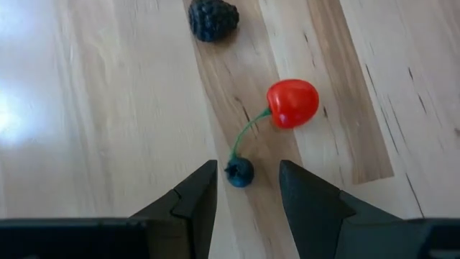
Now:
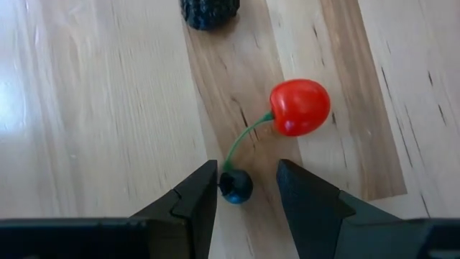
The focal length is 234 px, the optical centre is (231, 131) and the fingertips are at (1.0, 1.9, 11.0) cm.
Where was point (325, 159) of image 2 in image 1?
[319, 147]
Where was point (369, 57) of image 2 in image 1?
[354, 57]
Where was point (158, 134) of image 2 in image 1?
[174, 131]
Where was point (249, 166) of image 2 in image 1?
[252, 154]
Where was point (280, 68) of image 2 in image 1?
[276, 71]
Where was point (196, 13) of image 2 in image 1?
[202, 28]
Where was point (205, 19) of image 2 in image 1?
[210, 32]
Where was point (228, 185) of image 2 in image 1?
[232, 170]
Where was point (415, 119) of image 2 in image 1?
[398, 111]
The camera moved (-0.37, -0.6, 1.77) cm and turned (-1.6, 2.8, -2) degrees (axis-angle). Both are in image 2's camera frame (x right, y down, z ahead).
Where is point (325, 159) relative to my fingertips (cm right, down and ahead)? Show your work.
Same point in image 1: (319, 147)
Lens distortion: small
Corrected for the turn = (319, 147) rotated by (1.6, -2.8, 2) degrees = (306, 143)
Shift in x = 306 - 325 = -19 px
Pixels from centre = 306 - 231 = 75 px
Depth = (focal length * move right - pixels from centre * move ahead) / shift = (234 * (-0.37) - 75 * 1.77) / (-19) = (-86.58 - 132.75) / (-19) = -219.33 / (-19) = 11.5 cm
Right of the camera = (x - centre x) * depth / focal length = (325 - 231) * 11.5 / 234 = 4.6 cm
Down from the camera = (y - centre y) * depth / focal length = (159 - 131) * 11.5 / 234 = 1.4 cm
From the fingertips = (right, down, depth) - fingertips = (4.6, 1.4, 11.5) - (1.0, 1.9, 11.0) = (3.6, -0.5, 0.5) cm
Between the fingers? maybe
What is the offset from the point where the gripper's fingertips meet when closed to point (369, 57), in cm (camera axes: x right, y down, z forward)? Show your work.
Same point in image 1: (354, 57)
Lens distortion: small
Corrected for the turn = (354, 57) rotated by (1.6, -2.8, 2) degrees = (343, 56)
Shift in x = 343 - 369 = -26 px
Pixels from centre = 343 - 231 = 112 px
Depth = (focal length * move right - pixels from centre * move ahead) / shift = (234 * (-0.37) - 112 * 1.77) / (-26) = (-86.58 - 198.24) / (-26) = -284.82 / (-26) = 11.0 cm
Right of the camera = (x - centre x) * depth / focal length = (369 - 231) * 11.0 / 234 = 6.5 cm
Down from the camera = (y - centre y) * depth / focal length = (57 - 131) * 11.0 / 234 = -3.5 cm
From the fingertips = (right, down, depth) - fingertips = (6.5, -3.5, 11.0) - (1.0, 1.9, 11.0) = (5.5, -5.4, 0.0) cm
Between the fingers? no
